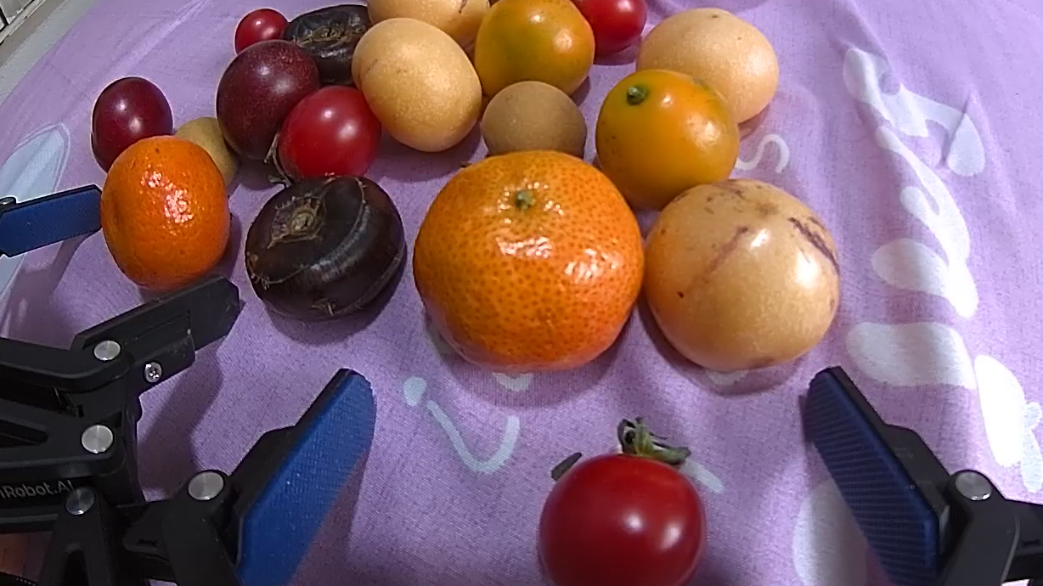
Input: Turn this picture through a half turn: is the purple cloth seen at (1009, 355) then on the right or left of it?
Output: left
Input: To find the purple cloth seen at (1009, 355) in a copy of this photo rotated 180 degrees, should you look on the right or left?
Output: left
